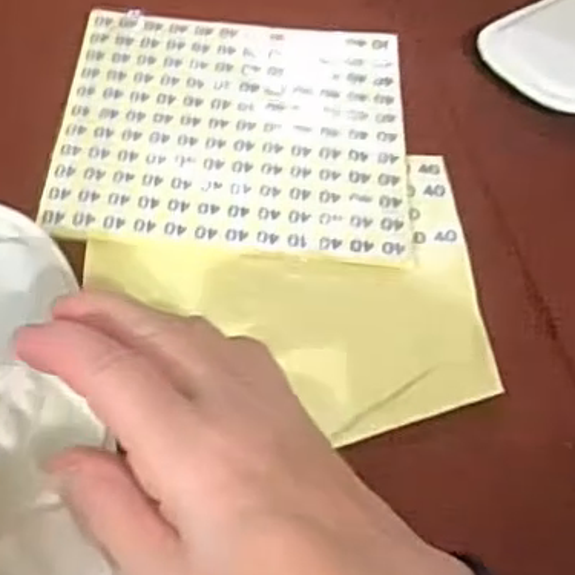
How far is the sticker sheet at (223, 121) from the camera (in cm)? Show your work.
Edge pixels: (57, 130), (408, 156)
Actual span ~ 17.7 cm
Apparent span = sqrt((408 - 57)**2 + (156 - 130)**2) = 352 px
Focal length ~ 860 px
Distance = focal length * actual span / apparent span = 860 * 17.7 / 352 = 43.2 cm
